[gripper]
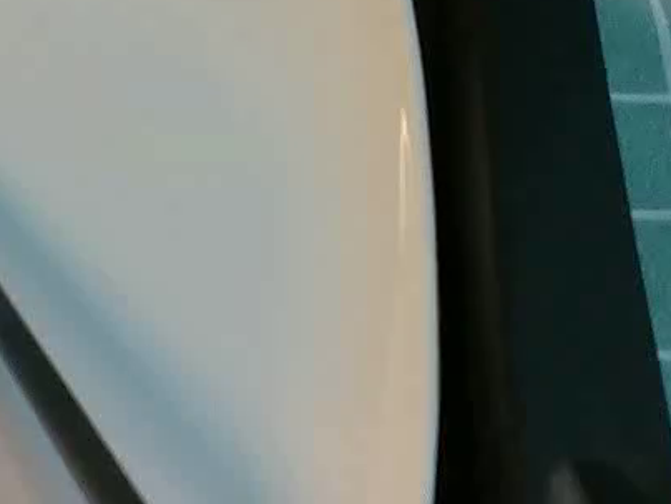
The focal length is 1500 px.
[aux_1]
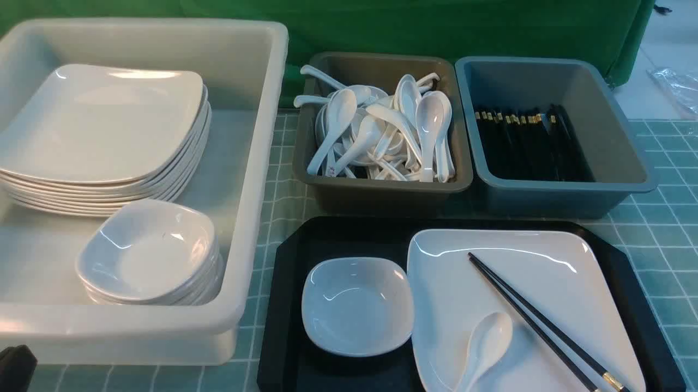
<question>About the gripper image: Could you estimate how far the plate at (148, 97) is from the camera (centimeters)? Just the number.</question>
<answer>32.6</answer>
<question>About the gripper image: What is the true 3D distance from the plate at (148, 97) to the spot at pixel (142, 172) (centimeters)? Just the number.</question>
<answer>2.3</answer>
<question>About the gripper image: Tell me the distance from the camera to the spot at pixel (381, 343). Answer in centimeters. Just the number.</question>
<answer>27.5</answer>
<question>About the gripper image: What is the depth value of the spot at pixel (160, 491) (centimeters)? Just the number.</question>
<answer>25.8</answer>
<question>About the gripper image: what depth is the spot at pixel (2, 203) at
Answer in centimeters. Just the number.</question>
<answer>30.4</answer>
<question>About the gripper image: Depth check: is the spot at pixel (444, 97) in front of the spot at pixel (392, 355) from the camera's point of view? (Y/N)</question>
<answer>N</answer>
